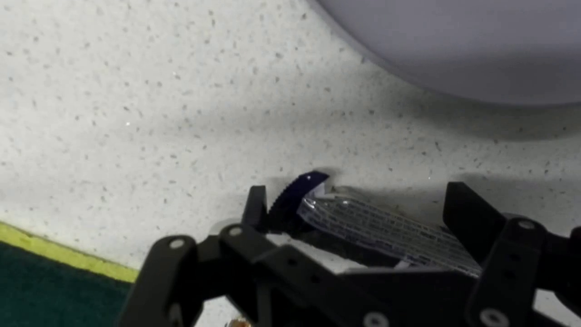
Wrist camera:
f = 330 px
### Let me know the depth of the gray plate at (476, 41). (in cm) Answer in JSON.
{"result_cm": 14.4}

### Would you say the green-and-yellow sponge at (55, 290) is behind the point at (96, 64), depth-wise, from the camera's view? Answer in JSON.
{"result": true}

### How far is it from the gray plate at (476, 41) over to the point at (455, 302), in cm? Answer in JSON.
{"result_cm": 11.2}

### What distance is there between the green-and-yellow sponge at (55, 290) and the silver-wrapped bar at (386, 230), in cm? Answer in JSON.
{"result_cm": 19.5}

